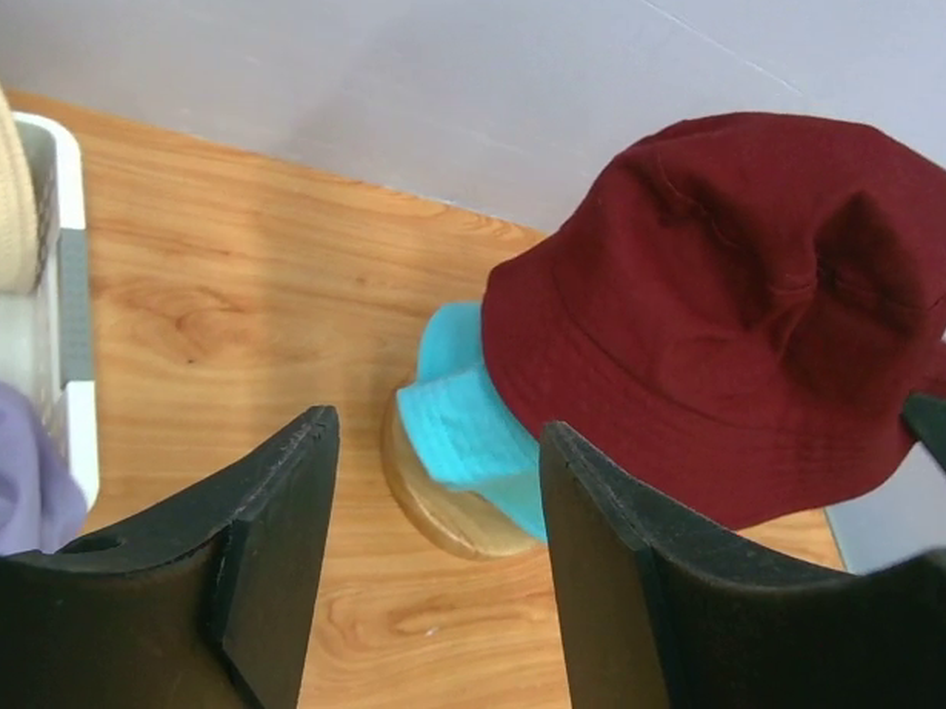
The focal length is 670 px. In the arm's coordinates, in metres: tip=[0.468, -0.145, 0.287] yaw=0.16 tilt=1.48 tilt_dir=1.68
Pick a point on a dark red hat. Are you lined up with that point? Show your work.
Dark red hat: at (716, 323)
Going straight down, the gripper lands at: (173, 623)
Error right in the picture ≈ 0.146 m
Error up in the picture ≈ 0.097 m
Picture right, in the arm's axes = (cos(yaw), sin(yaw)) = (cos(0.16), sin(0.16)) = (0.987, 0.159)
Picture up, in the arm's axes = (-sin(yaw), cos(yaw)) = (-0.159, 0.987)
Move = error right × picture right + error up × picture up = 0.146 × (0.987, 0.159) + 0.097 × (-0.159, 0.987) = (0.129, 0.119) m
New position = tip + move = (0.468, -0.145) + (0.129, 0.119) = (0.597, -0.026) m
Length of the move = √(0.129² + 0.119²) = 0.176 m
Lined up (within 0.02 m)? 0.176 ≥ 0.02, so no
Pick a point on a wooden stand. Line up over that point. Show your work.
Wooden stand: at (459, 520)
Going straight down, the gripper lands at: (173, 623)
Error right in the picture ≈ 0.162 m
Error up in the picture ≈ 0.080 m
Picture right, in the arm's axes = (cos(yaw), sin(yaw)) = (cos(0.16), sin(0.16)) = (0.987, 0.159)
Picture up, in the arm's axes = (-sin(yaw), cos(yaw)) = (-0.159, 0.987)
Move = error right × picture right + error up × picture up = 0.162 × (0.987, 0.159) + 0.080 × (-0.159, 0.987) = (0.147, 0.105) m
New position = tip + move = (0.468, -0.145) + (0.147, 0.105) = (0.615, -0.040) m
Length of the move = √(0.147² + 0.105²) = 0.181 m
Lined up before the move (within 0.02 m)? 0.181 ≥ 0.02, so no
